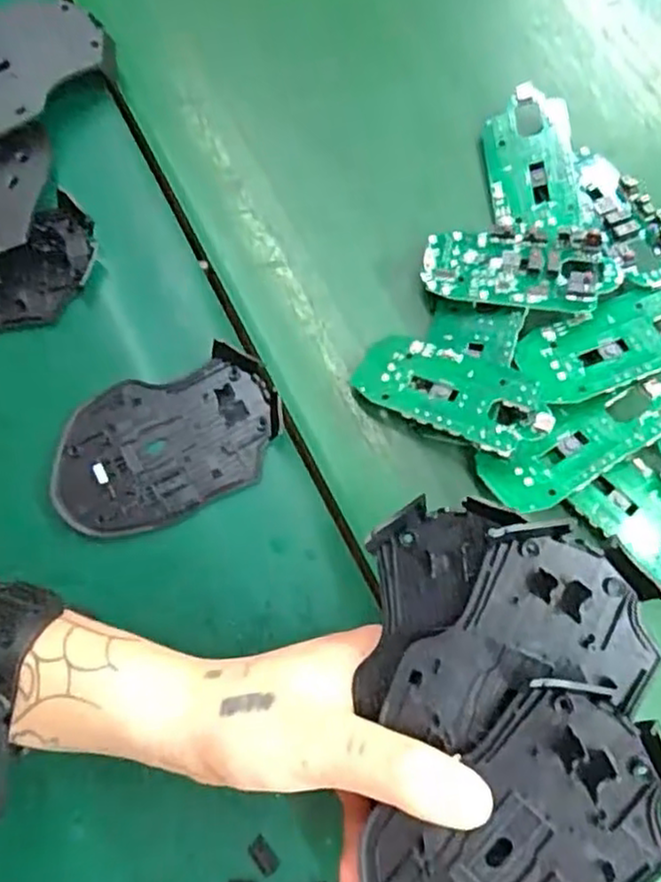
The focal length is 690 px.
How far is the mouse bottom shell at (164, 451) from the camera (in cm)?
34.6
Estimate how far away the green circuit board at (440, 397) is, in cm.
34.5
